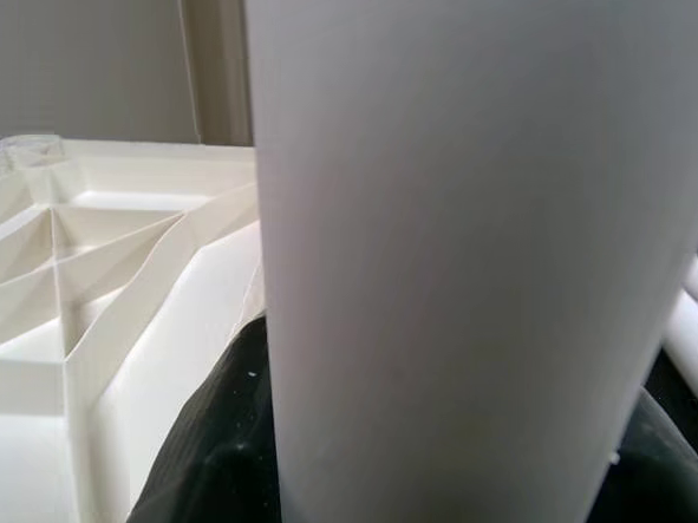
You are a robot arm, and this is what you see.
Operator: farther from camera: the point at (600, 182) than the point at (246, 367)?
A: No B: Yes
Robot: A
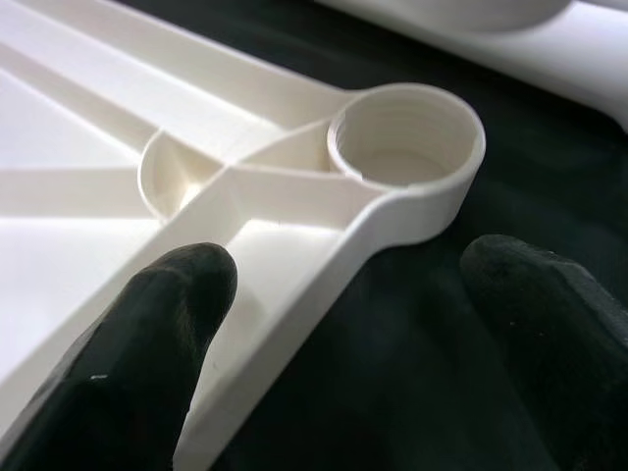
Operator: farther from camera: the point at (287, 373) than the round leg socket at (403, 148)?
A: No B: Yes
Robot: A
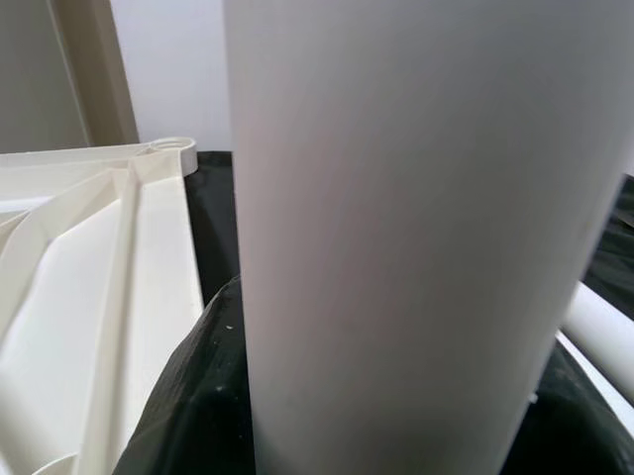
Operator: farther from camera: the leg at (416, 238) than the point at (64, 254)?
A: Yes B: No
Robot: B
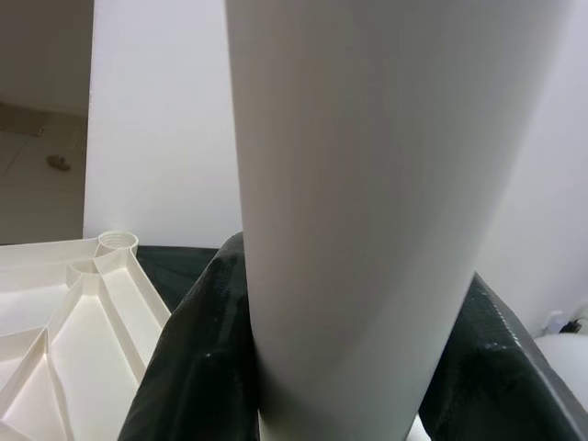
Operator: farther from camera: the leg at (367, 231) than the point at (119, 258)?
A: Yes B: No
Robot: B
